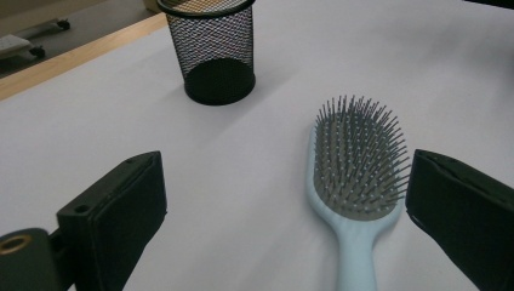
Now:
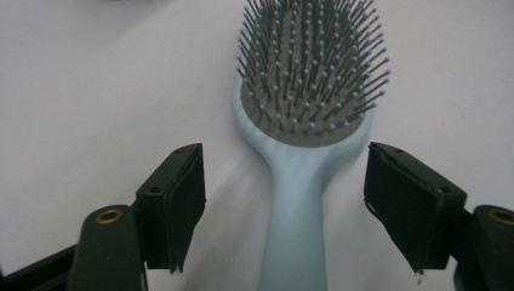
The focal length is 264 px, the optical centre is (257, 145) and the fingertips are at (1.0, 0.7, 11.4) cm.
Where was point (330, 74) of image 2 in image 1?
[374, 176]
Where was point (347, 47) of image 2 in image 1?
[383, 158]
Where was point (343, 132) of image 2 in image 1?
[384, 215]
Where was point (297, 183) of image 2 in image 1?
[356, 249]
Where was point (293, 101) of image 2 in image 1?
[350, 191]
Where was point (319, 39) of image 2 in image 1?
[365, 153]
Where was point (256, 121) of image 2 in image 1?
[326, 202]
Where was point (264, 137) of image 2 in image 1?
[332, 213]
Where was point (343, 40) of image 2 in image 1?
[381, 153]
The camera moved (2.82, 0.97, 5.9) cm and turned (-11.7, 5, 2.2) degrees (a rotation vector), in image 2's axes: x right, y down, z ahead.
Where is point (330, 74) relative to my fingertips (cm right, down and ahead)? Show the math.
Same point in image 1: (374, 176)
Lens distortion: small
Corrected for the turn = (374, 176) rotated by (11.7, -5, -2.2) degrees = (347, 118)
Disparity in y = 118 - 74 = 44 px
Pixels from centre = 118 - 145 = -27 px
Depth = (focal length * move down - pixels from centre * move ahead) / disparity = (264 * 0.97 - (-27) * 5.9) / 44 = (256.08 - (-159.3)) / 44 = 415.38 / 44 = 9.4 cm
Right of the camera = (x - centre x) * depth / focal length = (330 - 257) * 9.4 / 264 = 2.6 cm
Down from the camera = (y - centre y) * depth / focal length = (74 - 145) * 9.4 / 264 = -2.5 cm
Offset = (right, down, depth) - fingertips = (2.6, -2.5, 9.4) - (1.0, 0.7, 11.4) = (1.6, -3.2, -2.0) cm
If I closed now, would that point be between the fingertips? no
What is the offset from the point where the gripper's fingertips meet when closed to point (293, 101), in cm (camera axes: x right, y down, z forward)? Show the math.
Same point in image 1: (350, 191)
Lens distortion: small
Corrected for the turn = (350, 191) rotated by (11.7, -5, -2.2) degrees = (324, 133)
Disparity in y = 133 - 101 = 32 px
Pixels from centre = 133 - 145 = -12 px
Depth = (focal length * move down - pixels from centre * move ahead) / disparity = (264 * 0.97 - (-12) * 5.9) / 32 = (256.08 - (-70.8)) / 32 = 326.88 / 32 = 10.2 cm
Right of the camera = (x - centre x) * depth / focal length = (293 - 257) * 10.2 / 264 = 1.4 cm
Down from the camera = (y - centre y) * depth / focal length = (101 - 145) * 10.2 / 264 = -1.7 cm
Offset = (right, down, depth) - fingertips = (1.4, -1.7, 10.2) - (1.0, 0.7, 11.4) = (0.4, -2.4, -1.2) cm
If I closed now, would that point be between the fingertips? no
